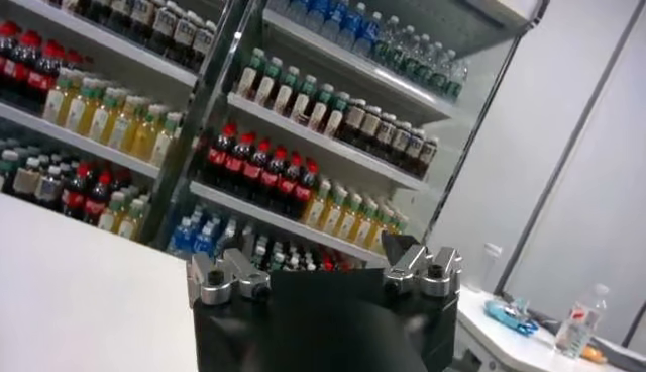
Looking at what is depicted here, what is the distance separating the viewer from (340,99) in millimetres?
1321

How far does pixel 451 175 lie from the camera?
131.9 centimetres

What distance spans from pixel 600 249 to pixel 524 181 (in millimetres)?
796

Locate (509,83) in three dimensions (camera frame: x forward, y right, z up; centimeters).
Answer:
(197.9, 108.6, 63.3)

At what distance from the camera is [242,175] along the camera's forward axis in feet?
4.221

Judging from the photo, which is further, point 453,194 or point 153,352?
point 453,194

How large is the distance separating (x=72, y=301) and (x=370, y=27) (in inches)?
51.50

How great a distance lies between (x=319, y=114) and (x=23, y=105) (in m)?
1.016

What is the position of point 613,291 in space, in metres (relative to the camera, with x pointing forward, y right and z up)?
(2.369, 2.045, -0.724)

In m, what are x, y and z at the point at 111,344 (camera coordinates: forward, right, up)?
(0.296, -0.192, -0.137)

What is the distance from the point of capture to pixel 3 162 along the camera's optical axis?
1117 mm

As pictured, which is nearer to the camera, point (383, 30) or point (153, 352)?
point (153, 352)

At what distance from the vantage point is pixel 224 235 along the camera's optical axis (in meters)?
1.290

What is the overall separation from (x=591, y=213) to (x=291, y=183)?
6.999ft

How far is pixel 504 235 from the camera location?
216.7 cm

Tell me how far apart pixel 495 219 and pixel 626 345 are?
59.87 inches

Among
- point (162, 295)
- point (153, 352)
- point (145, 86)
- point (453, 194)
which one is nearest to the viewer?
point (153, 352)

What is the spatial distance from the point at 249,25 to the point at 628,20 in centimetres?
233.0

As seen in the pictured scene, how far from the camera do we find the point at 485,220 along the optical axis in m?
2.126

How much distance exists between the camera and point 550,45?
1.983 metres

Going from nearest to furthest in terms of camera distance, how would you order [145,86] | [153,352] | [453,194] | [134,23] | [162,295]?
[153,352] < [162,295] < [134,23] < [145,86] < [453,194]

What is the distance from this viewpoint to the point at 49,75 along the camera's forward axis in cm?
112.3
